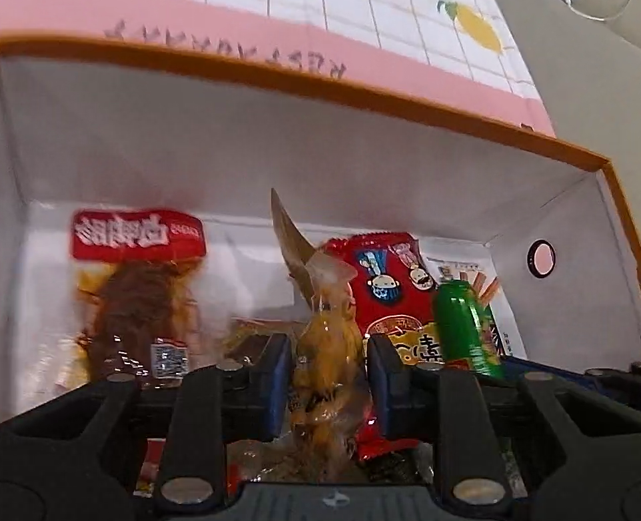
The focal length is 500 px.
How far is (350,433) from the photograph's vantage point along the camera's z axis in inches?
5.52

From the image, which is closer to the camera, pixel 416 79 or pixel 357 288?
pixel 357 288

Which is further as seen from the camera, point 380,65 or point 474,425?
point 380,65

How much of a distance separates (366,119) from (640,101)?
60.9 centimetres

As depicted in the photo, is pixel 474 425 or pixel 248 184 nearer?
pixel 474 425

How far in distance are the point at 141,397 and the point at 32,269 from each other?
14.8cm

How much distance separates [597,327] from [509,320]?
62mm

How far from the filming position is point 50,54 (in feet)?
0.43

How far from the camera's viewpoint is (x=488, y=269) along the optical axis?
1.013ft

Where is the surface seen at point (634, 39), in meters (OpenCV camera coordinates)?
(0.590, -0.408, 0.731)

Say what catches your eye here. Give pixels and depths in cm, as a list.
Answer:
- yellow snack pouch [326, 350]: 14.8 cm
- box [266, 130]: 18.7 cm

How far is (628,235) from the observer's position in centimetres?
22.3

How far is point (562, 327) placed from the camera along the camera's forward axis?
0.864 ft

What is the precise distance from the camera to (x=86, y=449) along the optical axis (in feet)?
0.22

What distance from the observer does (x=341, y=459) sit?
0.14m

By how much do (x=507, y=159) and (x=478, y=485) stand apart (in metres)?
0.19

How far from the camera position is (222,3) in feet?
1.04

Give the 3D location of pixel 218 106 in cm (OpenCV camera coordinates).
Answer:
(-3.7, -5.5, 17.0)
